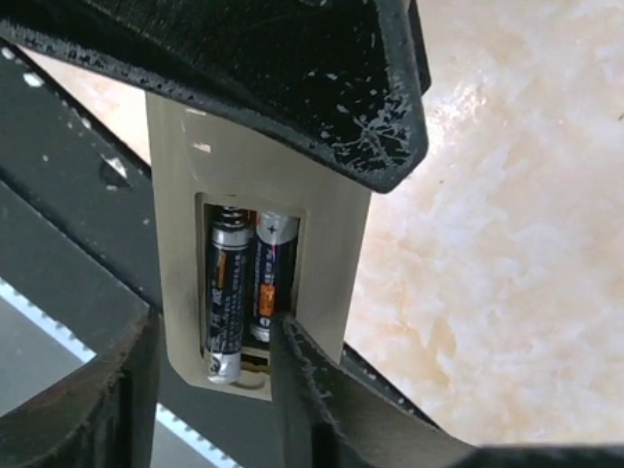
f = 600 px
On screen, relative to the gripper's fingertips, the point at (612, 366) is lower.
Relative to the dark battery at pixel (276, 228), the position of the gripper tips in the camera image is lower.
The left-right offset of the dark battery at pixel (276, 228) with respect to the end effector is 0.014 meters to the right.
